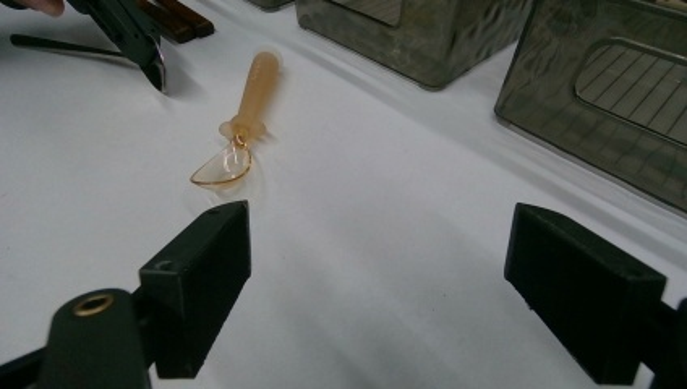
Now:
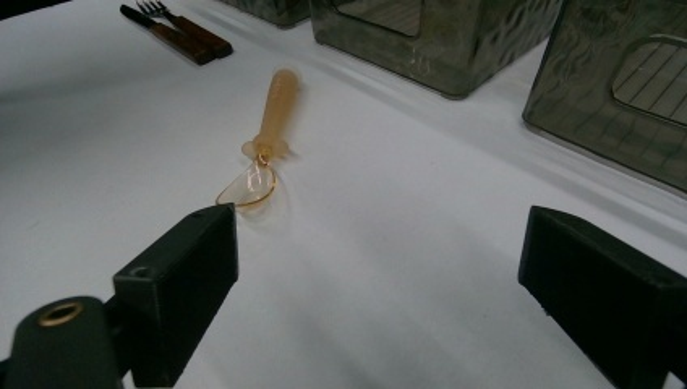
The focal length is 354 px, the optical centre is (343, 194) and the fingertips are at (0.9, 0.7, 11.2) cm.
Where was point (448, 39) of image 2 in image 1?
[428, 31]
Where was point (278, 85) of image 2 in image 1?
[258, 67]
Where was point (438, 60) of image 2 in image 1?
[418, 51]
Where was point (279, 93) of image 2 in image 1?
[259, 75]
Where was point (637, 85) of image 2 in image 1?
[602, 85]
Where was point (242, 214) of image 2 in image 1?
[217, 193]
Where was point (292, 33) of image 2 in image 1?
[275, 16]
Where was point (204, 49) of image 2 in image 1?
[185, 27]
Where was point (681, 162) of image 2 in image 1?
[634, 160]
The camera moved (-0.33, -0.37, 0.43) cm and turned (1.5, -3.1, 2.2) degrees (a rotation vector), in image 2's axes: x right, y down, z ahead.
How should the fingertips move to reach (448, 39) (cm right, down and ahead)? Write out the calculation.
Same point in image 1: (428, 31)
Lens distortion: small
With the camera's turn undone = (428, 31) rotated by (-1.5, 3.1, -2.2) degrees = (441, 36)
Parallax in x = 441 - 448 = -7 px, too small to triangulate
Depth: about 20.4 cm
Right of the camera = (x - centre x) * depth / focal length = (448 - 343) * 20.4 / 354 = 6.1 cm
Down from the camera = (y - centre y) * depth / focal length = (39 - 194) * 20.4 / 354 = -8.9 cm
From the fingertips = (right, down, depth) - fingertips = (6.1, -8.9, 20.4) - (0.9, 0.7, 11.2) = (5.2, -9.6, 9.2) cm
Between the fingers? no
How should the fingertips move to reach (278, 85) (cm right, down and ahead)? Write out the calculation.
Same point in image 1: (258, 67)
Lens distortion: small
With the camera's turn undone = (258, 67) rotated by (-1.5, 3.1, -2.2) degrees = (274, 82)
Parallax in x = 274 - 278 = -4 px, too small to triangulate
Depth: about 23.2 cm
Right of the camera = (x - centre x) * depth / focal length = (278 - 343) * 23.2 / 354 = -4.3 cm
Down from the camera = (y - centre y) * depth / focal length = (85 - 194) * 23.2 / 354 = -7.1 cm
From the fingertips = (right, down, depth) - fingertips = (-4.3, -7.1, 23.2) - (0.9, 0.7, 11.2) = (-5.2, -7.8, 12.0) cm
Between the fingers? no
